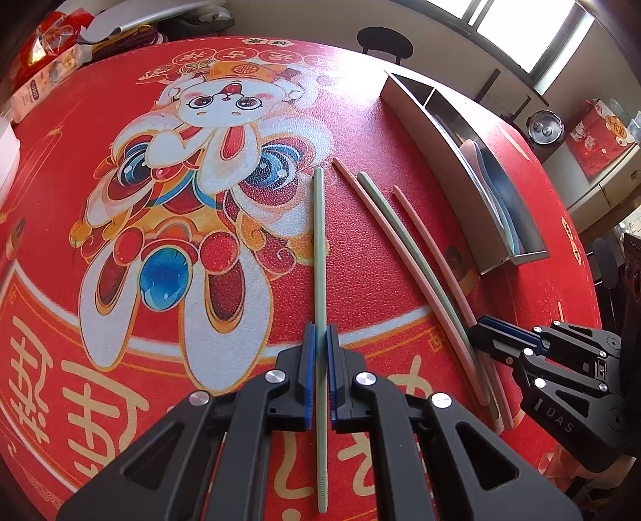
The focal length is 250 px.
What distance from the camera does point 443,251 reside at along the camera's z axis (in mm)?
178

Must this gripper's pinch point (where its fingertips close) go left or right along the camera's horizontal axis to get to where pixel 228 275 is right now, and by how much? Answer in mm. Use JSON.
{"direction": "left", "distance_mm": 50}

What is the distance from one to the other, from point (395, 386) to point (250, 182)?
0.153 meters

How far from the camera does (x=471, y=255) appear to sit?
0.186 m

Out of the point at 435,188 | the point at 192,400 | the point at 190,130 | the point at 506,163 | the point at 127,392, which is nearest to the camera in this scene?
the point at 192,400

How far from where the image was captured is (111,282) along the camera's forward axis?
0.112 metres

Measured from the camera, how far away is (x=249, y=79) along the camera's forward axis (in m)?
0.230

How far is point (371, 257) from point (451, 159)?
0.424 feet

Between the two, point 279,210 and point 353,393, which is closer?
point 353,393

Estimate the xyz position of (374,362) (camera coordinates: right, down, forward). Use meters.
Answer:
(0.032, 0.054, 0.132)

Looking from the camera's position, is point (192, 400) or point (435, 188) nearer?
point (192, 400)

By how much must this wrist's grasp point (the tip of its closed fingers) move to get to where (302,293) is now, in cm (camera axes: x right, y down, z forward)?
(-0.9, -1.9, 0.9)

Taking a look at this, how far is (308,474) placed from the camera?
97 millimetres

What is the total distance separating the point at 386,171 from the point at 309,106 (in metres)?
0.112

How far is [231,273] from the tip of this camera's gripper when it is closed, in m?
0.058

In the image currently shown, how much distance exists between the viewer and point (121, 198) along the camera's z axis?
0.440 ft

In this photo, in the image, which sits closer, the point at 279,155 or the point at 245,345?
the point at 245,345

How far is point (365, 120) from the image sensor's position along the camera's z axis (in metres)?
0.232

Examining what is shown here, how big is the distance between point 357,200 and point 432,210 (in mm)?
72

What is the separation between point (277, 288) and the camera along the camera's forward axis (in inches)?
5.40

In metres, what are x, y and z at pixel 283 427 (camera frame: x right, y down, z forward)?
(-0.011, 0.052, 0.068)

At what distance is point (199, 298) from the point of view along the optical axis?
0.124m

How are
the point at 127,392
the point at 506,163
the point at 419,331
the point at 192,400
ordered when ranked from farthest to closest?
the point at 506,163 > the point at 419,331 > the point at 127,392 > the point at 192,400

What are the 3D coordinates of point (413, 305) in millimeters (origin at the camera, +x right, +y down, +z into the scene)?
(62, 26, 152)

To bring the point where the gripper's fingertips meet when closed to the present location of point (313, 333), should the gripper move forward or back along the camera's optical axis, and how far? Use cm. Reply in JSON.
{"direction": "back", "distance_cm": 1.9}

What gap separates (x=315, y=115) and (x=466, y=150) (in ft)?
0.543

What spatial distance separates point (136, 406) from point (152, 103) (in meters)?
0.286
